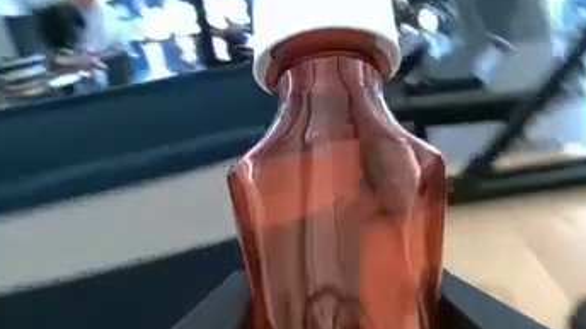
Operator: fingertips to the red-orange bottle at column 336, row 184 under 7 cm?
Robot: yes
